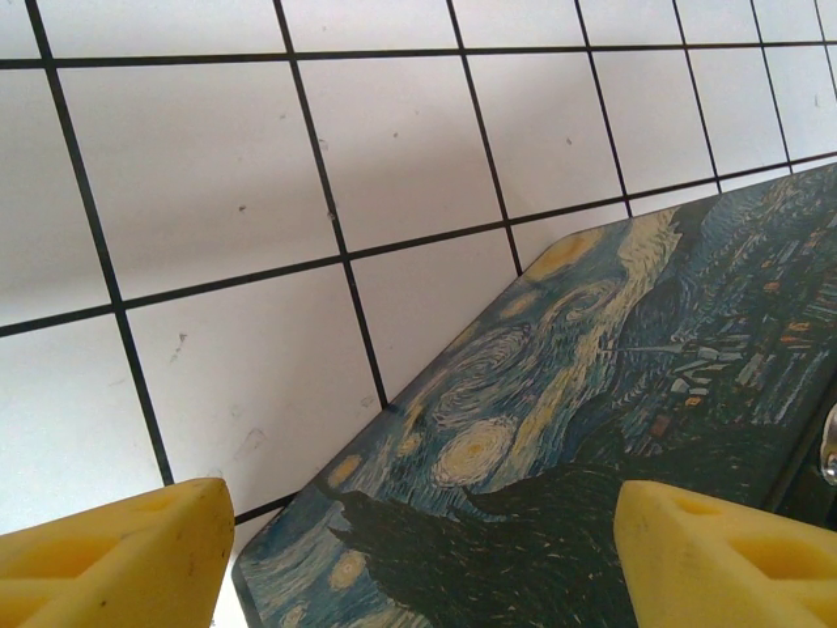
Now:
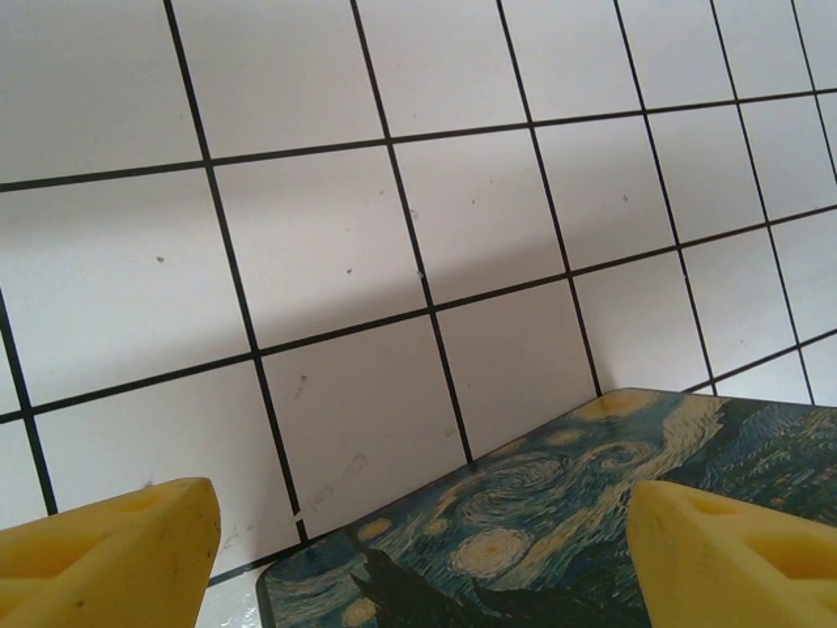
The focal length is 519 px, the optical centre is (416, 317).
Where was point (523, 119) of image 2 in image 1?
[454, 45]
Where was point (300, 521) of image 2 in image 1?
hidden
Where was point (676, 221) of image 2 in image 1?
[624, 170]
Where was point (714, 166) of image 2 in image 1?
[663, 114]
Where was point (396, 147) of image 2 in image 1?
[302, 64]
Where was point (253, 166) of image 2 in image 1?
[113, 74]
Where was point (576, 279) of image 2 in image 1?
[515, 228]
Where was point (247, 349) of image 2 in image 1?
[107, 300]
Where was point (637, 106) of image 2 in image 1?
[581, 42]
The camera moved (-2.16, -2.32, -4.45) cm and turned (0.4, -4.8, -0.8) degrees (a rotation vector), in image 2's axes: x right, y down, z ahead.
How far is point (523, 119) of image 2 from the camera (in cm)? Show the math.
In image 1: (454, 45)
Lens distortion: small
Without the rotation = (454, 45) rotated by (-0.4, 4.8, 0.8) degrees = (502, 48)
Shift in y = 48 − 119 = -71 px
Pixels from centre = 48 − 317 = -269 px
Depth = (focal length × move down − pixels from centre × move ahead) ÷ shift = (519 × (-2.32) − (-269) × (-4.45)) ÷ (-71) = (-1204.08 − 1197.05) ÷ (-71) = -2401.13 ÷ (-71) = 33.8 cm
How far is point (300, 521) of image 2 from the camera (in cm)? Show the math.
In image 1: hidden, so can't triangulate
Depth by eye ≈ 26.3 cm
